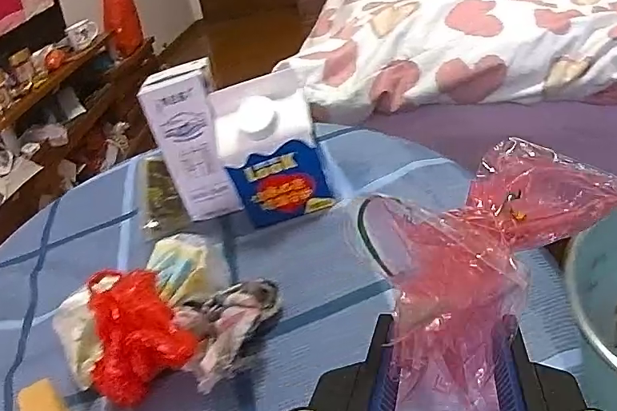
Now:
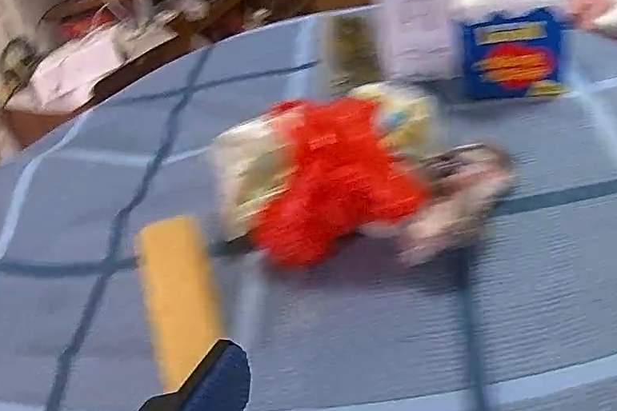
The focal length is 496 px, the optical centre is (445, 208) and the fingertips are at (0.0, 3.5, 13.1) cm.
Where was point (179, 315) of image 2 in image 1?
out of view
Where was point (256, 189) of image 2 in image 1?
[92, 347]
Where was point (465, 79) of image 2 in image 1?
[249, 211]
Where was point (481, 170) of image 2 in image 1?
[238, 311]
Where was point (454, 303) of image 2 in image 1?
out of view
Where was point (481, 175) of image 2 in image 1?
[239, 315]
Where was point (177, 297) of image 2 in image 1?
out of view
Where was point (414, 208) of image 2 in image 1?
[191, 352]
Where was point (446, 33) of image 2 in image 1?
[223, 174]
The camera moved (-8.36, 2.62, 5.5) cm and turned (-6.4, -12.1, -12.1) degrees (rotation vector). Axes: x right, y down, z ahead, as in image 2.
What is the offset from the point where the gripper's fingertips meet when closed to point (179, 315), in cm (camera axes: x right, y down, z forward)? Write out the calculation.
Same point in image 1: out of view, so can't triangulate
Depth ≈ 19.1 cm
Right of the camera ≈ -11.7 cm
Down from the camera ≈ 4.7 cm
Offset = (right, down, depth) - fingertips = (-11.7, 4.7, 19.1) - (0.0, 3.5, 13.1) = (-11.7, 1.2, 6.0) cm
If I closed now, would that point be between the fingertips? no
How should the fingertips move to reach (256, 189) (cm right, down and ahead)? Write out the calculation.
Same point in image 1: (92, 347)
Lens distortion: too large to triangulate
Depth ≈ 24.7 cm
Right of the camera ≈ -10.0 cm
Down from the camera ≈ -1.0 cm
Offset = (right, down, depth) - fingertips = (-10.0, -1.0, 24.7) - (0.0, 3.5, 13.1) = (-10.0, -4.5, 11.6) cm
If I closed now, would that point be between the fingertips? no
